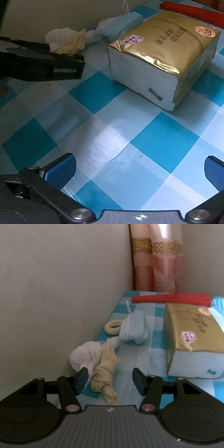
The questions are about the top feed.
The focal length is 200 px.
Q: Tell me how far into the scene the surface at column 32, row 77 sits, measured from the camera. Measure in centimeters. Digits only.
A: 15.4
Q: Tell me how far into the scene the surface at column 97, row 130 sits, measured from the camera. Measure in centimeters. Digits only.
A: 22.5
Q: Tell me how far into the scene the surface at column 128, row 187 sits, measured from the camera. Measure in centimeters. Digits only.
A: 18.1
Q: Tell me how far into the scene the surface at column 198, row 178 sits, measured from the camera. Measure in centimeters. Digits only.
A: 17.7
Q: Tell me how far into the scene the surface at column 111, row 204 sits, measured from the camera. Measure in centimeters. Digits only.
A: 17.3
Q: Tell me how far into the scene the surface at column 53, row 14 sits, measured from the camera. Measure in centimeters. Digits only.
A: 29.4
